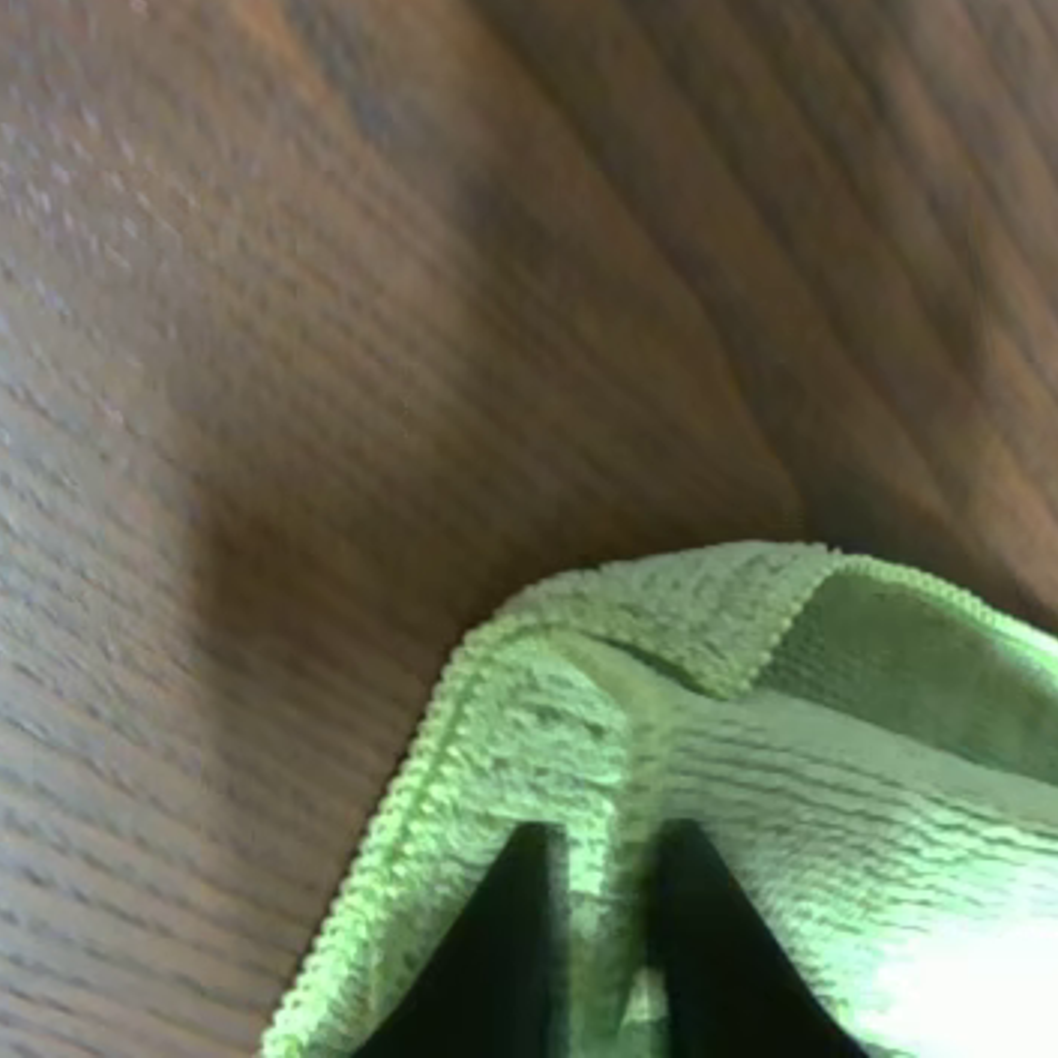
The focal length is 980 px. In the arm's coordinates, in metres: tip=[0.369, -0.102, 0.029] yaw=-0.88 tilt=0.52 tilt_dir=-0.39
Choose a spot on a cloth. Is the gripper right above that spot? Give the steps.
Cloth: at (1035, 867)
Going straight down, the gripper lands at: (473, 739)
Gap right in the picture ~ 0.074 m
Gap up in the picture ~ -0.025 m
Picture right, in the arm's axes = (cos(yaw), sin(yaw)) = (cos(-0.88), sin(-0.88)) = (0.637, -0.771)
Picture up, in the arm's axes = (-sin(yaw), cos(yaw)) = (0.771, 0.637)
Move = gap right * picture right + gap up * picture up = 0.074 * (0.637, -0.771) + (-0.025) * (0.771, 0.637) = (0.028, -0.073) m
Goal = tip + move = (0.369, -0.102) + (0.028, -0.073) = (0.397, -0.175) m
Distance to move = sqrt(0.028**2 + (-0.073)**2) = 0.078 m
Lined up (within 0.02 m)? 0.078 >= 0.02, so no
